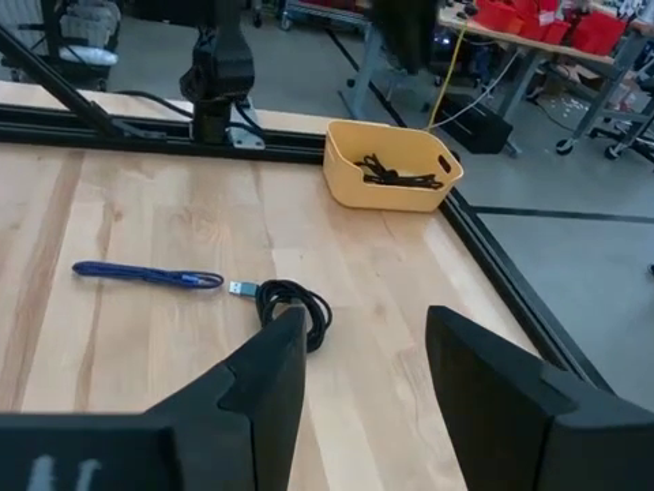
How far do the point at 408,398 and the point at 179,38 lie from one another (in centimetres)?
352.5

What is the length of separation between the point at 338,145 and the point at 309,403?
1.406ft

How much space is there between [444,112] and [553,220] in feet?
3.694

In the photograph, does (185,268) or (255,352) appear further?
(185,268)

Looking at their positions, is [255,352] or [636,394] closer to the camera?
[255,352]

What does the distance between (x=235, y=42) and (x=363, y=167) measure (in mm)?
270

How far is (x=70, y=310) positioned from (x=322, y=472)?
0.911ft

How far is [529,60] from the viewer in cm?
303.7

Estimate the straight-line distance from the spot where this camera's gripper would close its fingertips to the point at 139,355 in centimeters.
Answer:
35.0

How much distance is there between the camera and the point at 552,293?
6.586 feet

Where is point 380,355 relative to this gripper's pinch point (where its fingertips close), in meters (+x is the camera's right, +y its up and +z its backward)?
(0.047, -0.097, -0.356)

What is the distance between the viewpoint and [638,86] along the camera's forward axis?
3417 millimetres

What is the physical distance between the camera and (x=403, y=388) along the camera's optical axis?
441mm

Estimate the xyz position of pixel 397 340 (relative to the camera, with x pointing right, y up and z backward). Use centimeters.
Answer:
(7.7, -10.4, -48.7)

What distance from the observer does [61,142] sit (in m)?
0.598

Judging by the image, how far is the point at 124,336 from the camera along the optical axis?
0.408 meters

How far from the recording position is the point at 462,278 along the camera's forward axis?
59.6 centimetres

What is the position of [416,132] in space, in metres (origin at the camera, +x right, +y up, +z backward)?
(0.147, 0.186, -0.728)

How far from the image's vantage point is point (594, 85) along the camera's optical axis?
3761 millimetres

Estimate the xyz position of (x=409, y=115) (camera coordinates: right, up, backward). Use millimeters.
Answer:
(593, 940, -3182)

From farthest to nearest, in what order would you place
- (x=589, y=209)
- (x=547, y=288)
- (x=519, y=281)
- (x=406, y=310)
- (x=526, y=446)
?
(x=589, y=209)
(x=547, y=288)
(x=519, y=281)
(x=406, y=310)
(x=526, y=446)

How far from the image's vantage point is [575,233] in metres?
2.482

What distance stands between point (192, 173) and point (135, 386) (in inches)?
13.35

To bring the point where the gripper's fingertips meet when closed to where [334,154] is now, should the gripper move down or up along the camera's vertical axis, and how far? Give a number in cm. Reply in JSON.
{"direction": "up", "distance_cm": 15.0}

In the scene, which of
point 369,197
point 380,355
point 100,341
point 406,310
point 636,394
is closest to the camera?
point 100,341

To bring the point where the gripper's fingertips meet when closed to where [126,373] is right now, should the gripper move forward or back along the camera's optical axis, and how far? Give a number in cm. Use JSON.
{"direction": "forward", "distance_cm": 27.3}

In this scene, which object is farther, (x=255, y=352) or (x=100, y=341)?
(x=100, y=341)
